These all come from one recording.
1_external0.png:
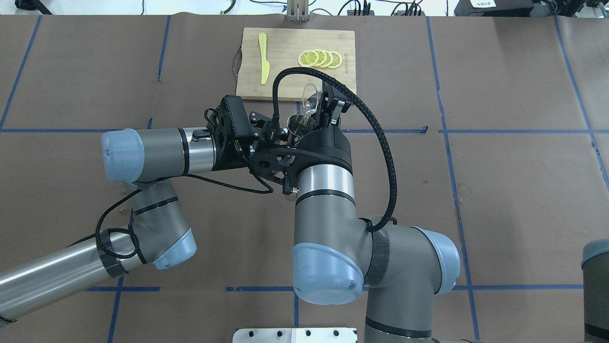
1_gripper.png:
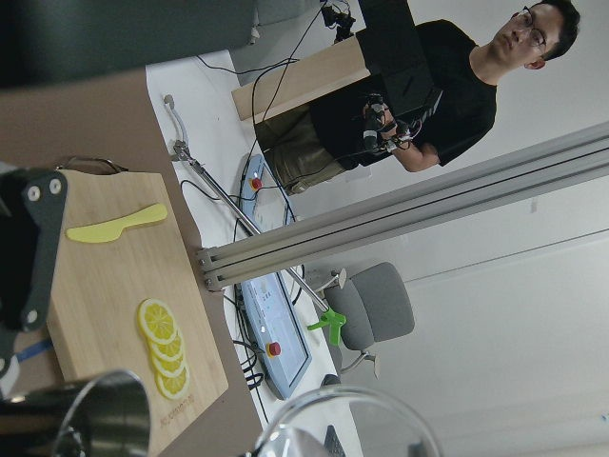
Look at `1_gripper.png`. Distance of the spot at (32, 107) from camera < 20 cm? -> no
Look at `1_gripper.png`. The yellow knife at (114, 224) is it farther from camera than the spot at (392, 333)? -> no
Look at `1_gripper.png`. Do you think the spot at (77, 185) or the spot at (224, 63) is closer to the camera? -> The spot at (77, 185).
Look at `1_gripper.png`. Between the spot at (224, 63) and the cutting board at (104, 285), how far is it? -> About 100.5 cm apart.
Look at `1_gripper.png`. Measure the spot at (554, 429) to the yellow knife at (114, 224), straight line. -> I get 245.1 cm.
